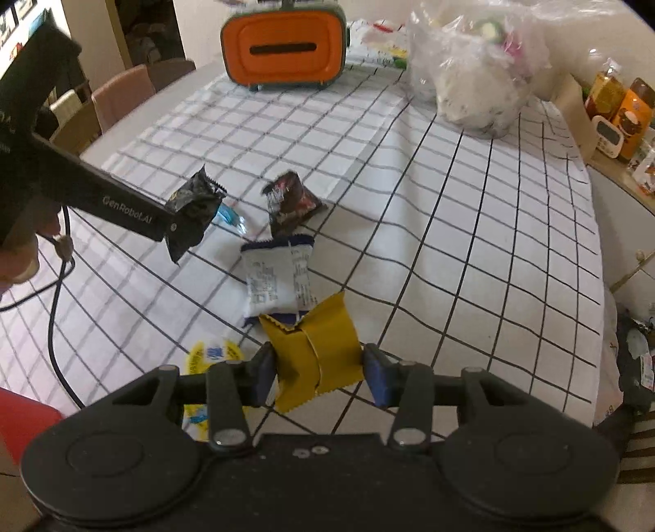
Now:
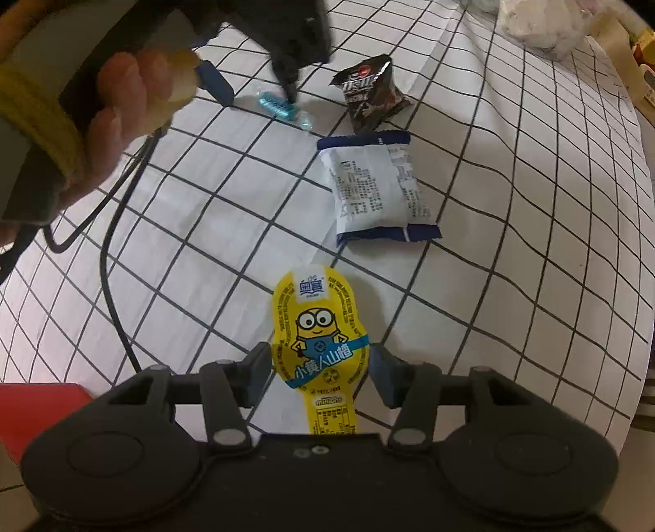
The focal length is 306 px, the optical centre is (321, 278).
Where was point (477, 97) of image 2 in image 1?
[391, 194]
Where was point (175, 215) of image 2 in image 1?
[139, 296]
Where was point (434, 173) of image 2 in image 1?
[335, 267]
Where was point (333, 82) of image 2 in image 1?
[263, 193]
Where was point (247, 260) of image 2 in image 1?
[182, 334]
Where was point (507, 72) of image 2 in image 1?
[434, 161]
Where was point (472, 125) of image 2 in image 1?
[380, 221]
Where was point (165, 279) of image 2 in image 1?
[126, 341]
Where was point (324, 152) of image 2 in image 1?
[243, 254]
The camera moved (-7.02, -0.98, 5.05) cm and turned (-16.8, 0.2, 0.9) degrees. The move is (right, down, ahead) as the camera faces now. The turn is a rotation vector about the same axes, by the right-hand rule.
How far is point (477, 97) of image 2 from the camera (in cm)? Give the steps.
Match in image 1: (391, 194)
Lens distortion: too large to triangulate
Depth by eye ≈ 21.2 cm
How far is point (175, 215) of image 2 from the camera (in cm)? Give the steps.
Match in image 1: (139, 296)
Lens distortion: too large to triangulate
Depth by eye ≈ 19.3 cm
